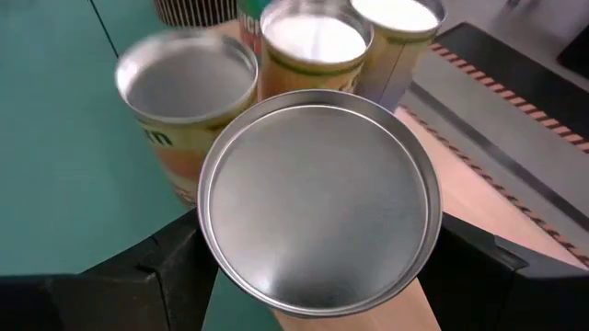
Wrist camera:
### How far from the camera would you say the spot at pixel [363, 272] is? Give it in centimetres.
~7.9 cm.

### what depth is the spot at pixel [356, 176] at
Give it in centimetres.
~9.3 cm.

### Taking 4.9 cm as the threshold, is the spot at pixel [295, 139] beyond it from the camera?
Yes.

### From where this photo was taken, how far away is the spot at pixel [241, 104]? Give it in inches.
~5.4 in.

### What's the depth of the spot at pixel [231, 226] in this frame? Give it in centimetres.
~8.4 cm.

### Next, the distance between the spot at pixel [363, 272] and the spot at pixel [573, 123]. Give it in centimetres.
~184.3 cm.

